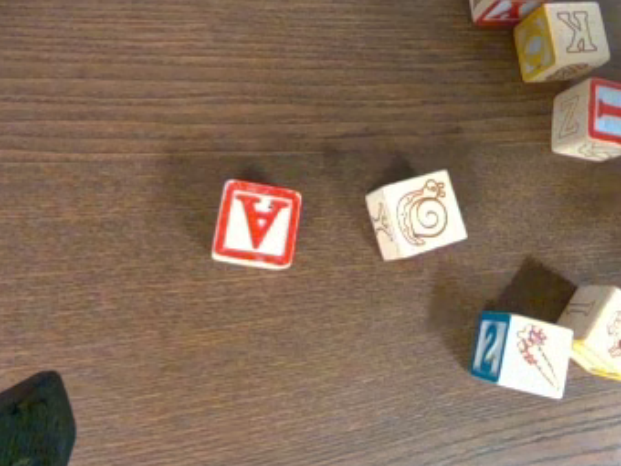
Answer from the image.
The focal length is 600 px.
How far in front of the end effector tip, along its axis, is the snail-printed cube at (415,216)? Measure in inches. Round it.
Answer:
6 in
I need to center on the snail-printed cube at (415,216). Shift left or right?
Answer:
right
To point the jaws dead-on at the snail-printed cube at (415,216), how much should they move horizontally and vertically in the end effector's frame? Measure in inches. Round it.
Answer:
right 1 in, then down 2 in
